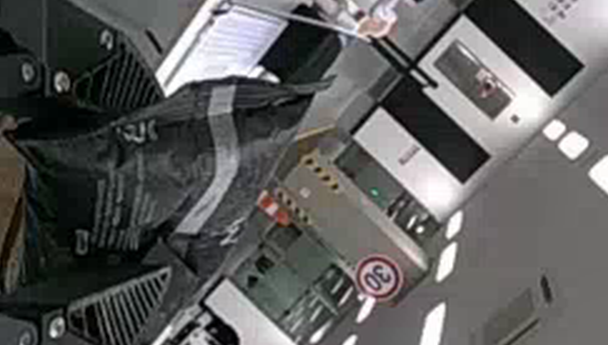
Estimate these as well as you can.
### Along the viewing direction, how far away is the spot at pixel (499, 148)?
about 9.06m

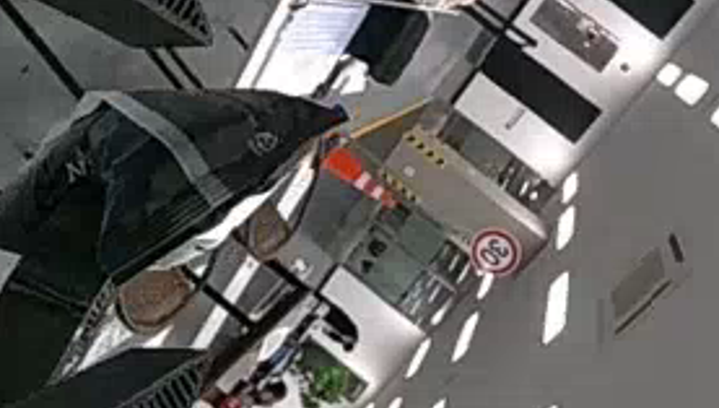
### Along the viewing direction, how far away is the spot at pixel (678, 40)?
about 8.14m

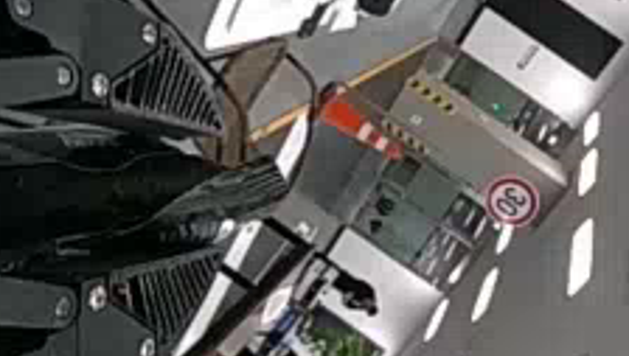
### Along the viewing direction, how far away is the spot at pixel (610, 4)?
about 8.26m

